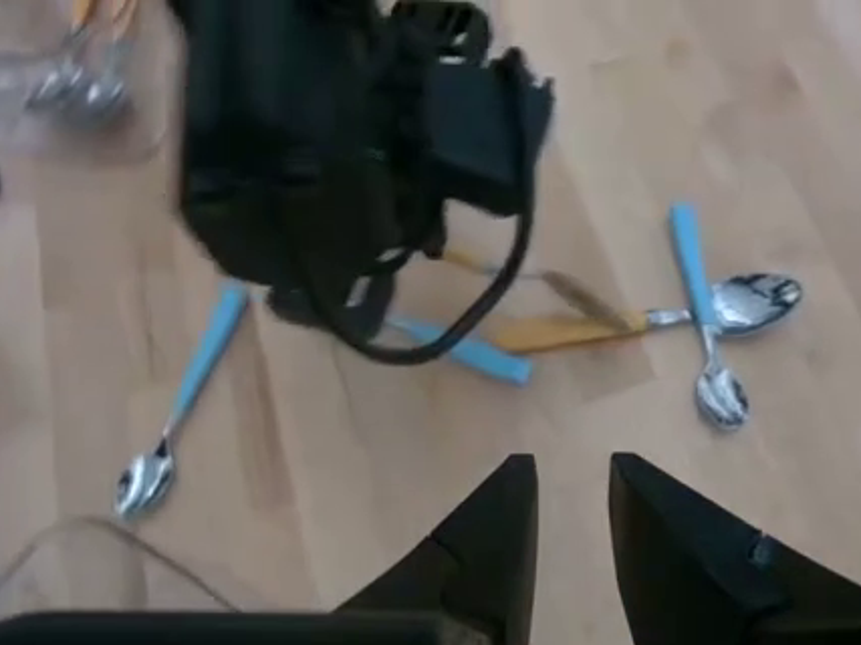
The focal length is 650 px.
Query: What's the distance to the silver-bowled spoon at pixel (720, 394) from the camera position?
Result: 39.4 centimetres
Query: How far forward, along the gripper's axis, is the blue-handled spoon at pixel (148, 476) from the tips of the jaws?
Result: 24.5 centimetres
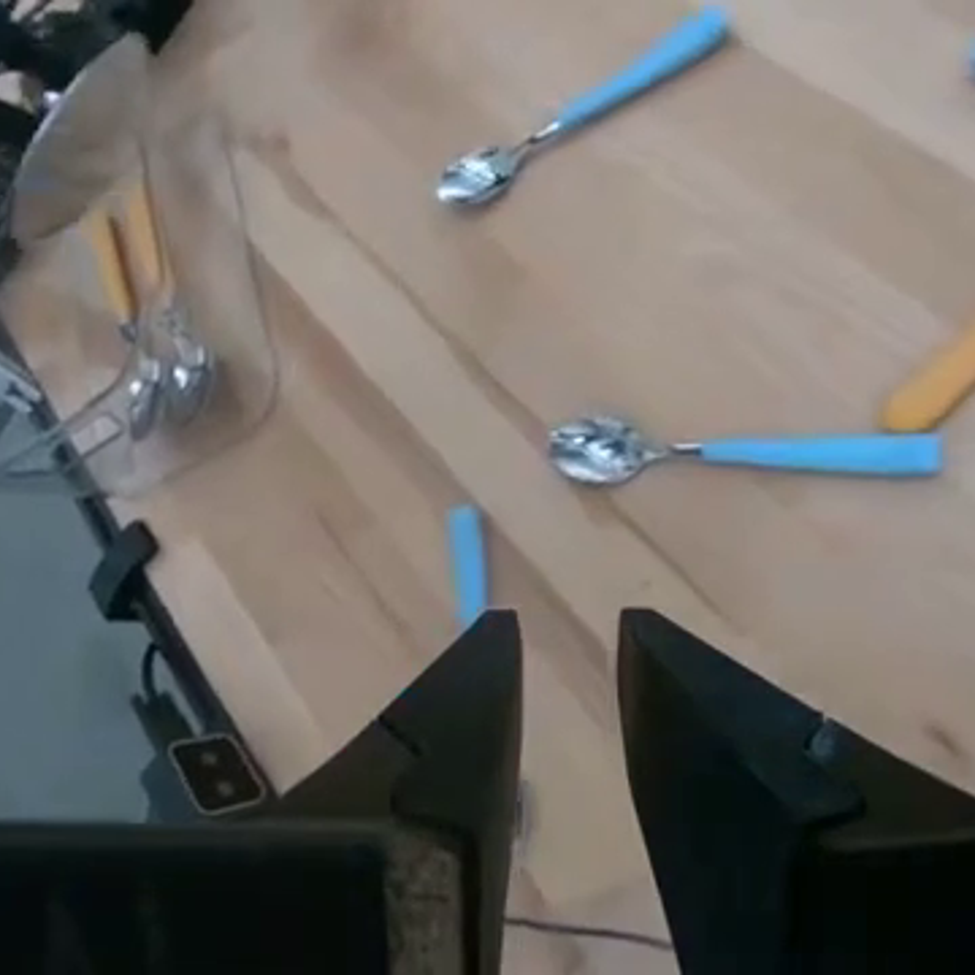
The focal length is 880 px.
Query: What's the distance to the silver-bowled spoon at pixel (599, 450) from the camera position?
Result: 38.4 centimetres
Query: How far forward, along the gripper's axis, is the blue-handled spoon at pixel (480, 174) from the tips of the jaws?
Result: 36.6 centimetres
